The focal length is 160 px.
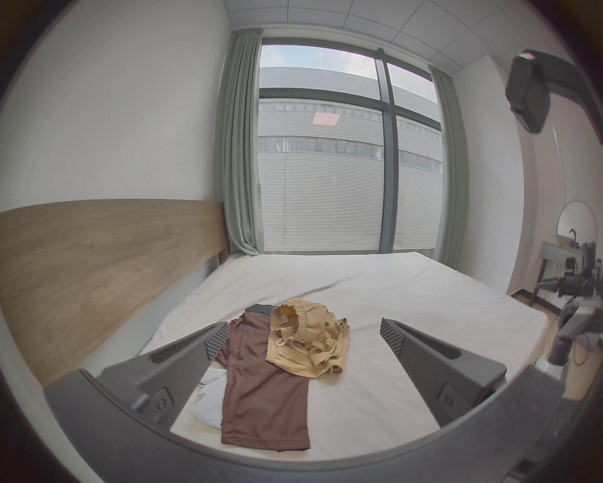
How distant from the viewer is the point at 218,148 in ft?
3.85

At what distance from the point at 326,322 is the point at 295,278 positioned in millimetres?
534

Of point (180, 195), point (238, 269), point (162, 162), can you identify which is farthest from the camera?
point (238, 269)

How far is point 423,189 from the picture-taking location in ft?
4.92

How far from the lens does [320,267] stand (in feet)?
3.92

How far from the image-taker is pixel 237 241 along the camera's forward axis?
4.344 ft

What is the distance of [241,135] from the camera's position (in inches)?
46.29

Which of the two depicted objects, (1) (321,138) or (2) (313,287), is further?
(1) (321,138)

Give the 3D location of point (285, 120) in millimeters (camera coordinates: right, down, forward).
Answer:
(-138, -1180, 1348)

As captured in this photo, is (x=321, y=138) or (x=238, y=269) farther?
(x=321, y=138)

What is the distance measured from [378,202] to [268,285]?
1.43 metres

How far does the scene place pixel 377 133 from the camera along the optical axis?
4.788ft

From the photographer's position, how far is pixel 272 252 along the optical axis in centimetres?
157.6

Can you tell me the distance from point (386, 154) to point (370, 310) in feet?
5.28

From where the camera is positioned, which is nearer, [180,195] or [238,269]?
[180,195]

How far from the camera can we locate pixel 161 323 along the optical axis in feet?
1.63

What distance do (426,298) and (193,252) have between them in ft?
4.38

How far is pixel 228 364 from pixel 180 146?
3.546ft

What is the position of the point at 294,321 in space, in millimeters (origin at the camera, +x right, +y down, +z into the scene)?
(-21, 280, 537)

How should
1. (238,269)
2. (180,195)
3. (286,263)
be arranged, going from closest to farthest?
(180,195) < (238,269) < (286,263)

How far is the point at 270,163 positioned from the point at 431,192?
1.80 meters

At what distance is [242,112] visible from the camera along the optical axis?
1128mm

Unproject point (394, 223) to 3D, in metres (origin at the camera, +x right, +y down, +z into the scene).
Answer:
(0.981, -0.192, 1.532)
